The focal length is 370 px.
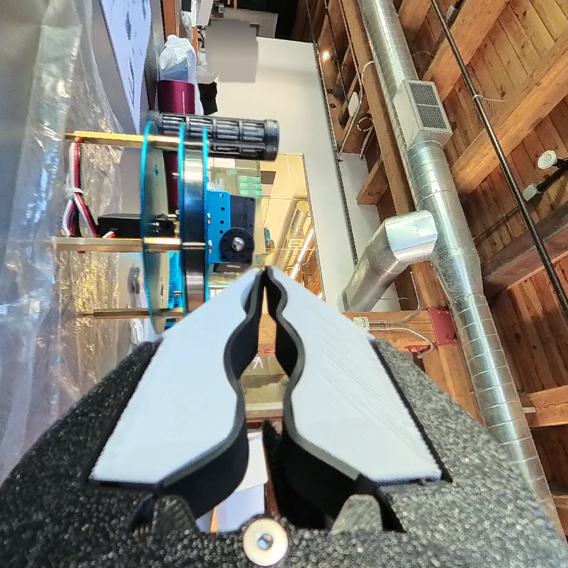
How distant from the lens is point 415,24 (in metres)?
4.71

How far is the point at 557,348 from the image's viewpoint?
9.365 feet

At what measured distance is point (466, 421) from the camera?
7.3cm

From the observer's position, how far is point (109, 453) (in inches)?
2.52

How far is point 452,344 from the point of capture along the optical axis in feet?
10.36

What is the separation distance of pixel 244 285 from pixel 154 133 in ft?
0.42

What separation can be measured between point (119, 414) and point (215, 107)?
14.036ft

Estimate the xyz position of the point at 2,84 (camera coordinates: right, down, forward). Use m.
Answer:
(-0.104, -0.073, 0.136)

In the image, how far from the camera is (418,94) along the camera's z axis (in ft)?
12.10

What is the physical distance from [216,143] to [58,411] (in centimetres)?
43.5

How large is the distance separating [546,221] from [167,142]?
3041 mm

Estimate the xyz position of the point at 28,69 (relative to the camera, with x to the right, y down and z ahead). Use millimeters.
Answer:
(-109, -91, 158)

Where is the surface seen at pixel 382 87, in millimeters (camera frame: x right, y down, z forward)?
(1075, -2149, 4275)

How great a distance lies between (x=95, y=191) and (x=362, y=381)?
0.780 ft

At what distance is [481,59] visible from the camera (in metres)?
3.75

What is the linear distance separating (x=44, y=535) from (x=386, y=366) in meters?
0.07

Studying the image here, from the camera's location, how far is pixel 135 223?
208 millimetres

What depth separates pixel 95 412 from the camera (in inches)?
2.85
